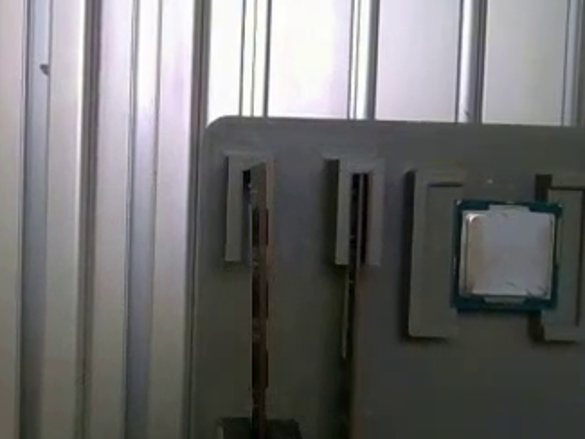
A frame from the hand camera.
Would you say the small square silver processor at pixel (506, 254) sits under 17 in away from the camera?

Yes.

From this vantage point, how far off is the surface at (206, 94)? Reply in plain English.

The distance between the camera and the surface at (206, 94) comes out to 10.0 in.

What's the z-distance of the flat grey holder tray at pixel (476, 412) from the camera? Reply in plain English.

The camera is separated from the flat grey holder tray at pixel (476, 412) by 10.4 in.

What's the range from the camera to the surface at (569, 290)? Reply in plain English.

The distance from the camera to the surface at (569, 290) is 10.1 in.

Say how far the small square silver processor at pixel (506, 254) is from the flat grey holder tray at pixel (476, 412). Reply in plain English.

The straight-line distance between the small square silver processor at pixel (506, 254) and the flat grey holder tray at pixel (476, 412) is 2.3 in.

